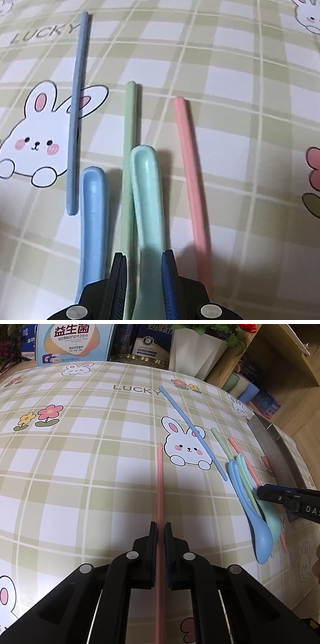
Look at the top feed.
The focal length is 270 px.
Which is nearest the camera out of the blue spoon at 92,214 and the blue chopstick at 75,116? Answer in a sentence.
Depth-wise, of the blue spoon at 92,214 and the blue chopstick at 75,116, the nearer is the blue spoon.
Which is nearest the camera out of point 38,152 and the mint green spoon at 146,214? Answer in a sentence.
Depth-wise, of point 38,152 and the mint green spoon at 146,214, the nearer is the mint green spoon at 146,214.
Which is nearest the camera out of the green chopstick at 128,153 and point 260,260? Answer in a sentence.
Depth-wise, of the green chopstick at 128,153 and point 260,260, the nearer is point 260,260.
